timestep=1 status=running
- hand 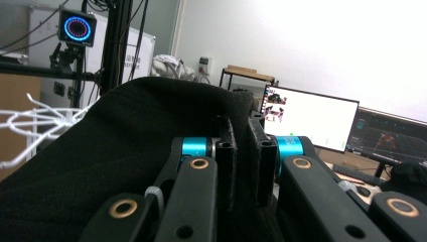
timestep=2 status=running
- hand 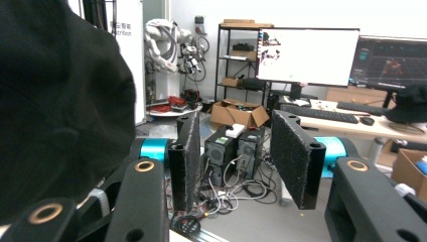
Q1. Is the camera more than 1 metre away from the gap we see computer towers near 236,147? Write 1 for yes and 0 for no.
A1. 1

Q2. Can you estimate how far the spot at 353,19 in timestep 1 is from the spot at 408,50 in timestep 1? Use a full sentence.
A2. The 3D distance between the spot at 408,50 in timestep 1 and the spot at 353,19 in timestep 1 comes to 0.67 metres.

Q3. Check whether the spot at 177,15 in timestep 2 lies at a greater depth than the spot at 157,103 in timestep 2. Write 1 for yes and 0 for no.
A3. 1

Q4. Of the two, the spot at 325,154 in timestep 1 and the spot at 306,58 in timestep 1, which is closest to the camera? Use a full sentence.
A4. Of the spot at 325,154 in timestep 1 and the spot at 306,58 in timestep 1, the shallower in depth is the spot at 325,154 in timestep 1.

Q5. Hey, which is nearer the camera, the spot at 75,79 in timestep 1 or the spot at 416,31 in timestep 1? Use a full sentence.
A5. Measured from the camera, the closer of the spot at 75,79 in timestep 1 and the spot at 416,31 in timestep 1 is the spot at 75,79 in timestep 1.

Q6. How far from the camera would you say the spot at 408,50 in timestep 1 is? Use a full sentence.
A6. The depth at the spot at 408,50 in timestep 1 is 2.36 metres.

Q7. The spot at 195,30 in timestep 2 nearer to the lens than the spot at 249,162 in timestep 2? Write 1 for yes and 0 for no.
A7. 0

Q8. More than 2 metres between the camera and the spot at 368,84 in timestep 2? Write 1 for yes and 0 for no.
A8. 0

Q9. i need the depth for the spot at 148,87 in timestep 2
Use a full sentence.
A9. The camera sees the spot at 148,87 in timestep 2 at a depth of 3.03 metres.

